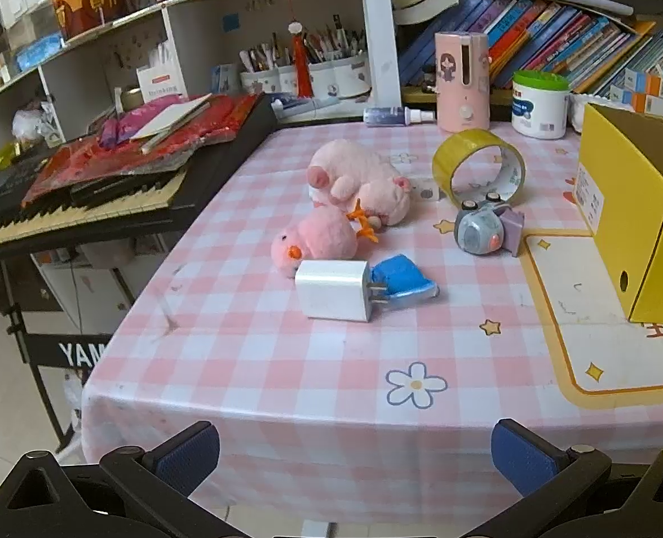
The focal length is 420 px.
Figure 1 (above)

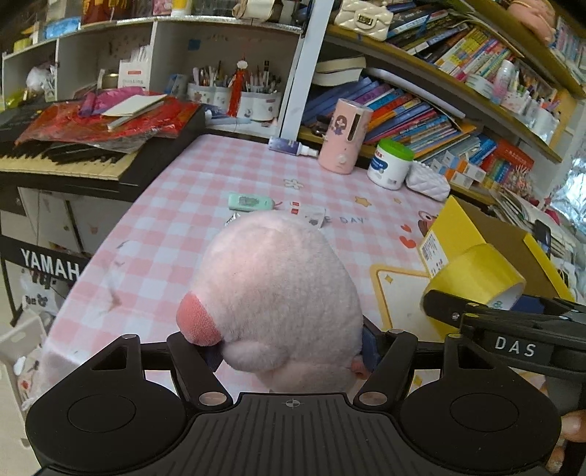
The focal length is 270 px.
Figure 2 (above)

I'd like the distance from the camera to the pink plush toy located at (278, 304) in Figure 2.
About 10.0 centimetres.
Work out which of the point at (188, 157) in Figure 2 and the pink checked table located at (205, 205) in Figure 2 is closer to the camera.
The pink checked table located at (205, 205) in Figure 2.
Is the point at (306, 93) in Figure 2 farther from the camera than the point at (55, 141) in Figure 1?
No.
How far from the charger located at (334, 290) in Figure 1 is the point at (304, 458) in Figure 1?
About 12.0 centimetres.
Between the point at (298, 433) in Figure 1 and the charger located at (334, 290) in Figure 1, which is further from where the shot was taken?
The charger located at (334, 290) in Figure 1.
